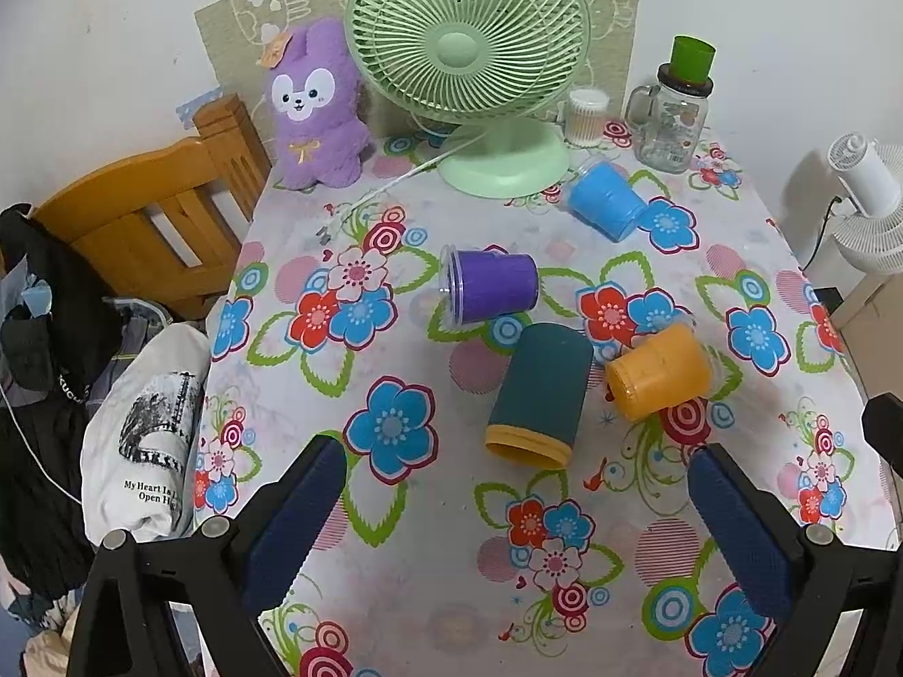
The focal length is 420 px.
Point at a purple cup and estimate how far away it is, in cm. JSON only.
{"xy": [493, 285], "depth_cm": 35.1}
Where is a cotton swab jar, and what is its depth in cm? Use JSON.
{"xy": [587, 116], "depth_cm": 50.3}
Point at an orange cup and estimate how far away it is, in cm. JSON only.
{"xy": [658, 369], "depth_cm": 30.7}
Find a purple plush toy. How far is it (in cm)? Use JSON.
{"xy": [317, 109], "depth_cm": 41.6}
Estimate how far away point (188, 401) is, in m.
0.468
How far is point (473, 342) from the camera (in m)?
0.386
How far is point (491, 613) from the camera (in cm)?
26.2
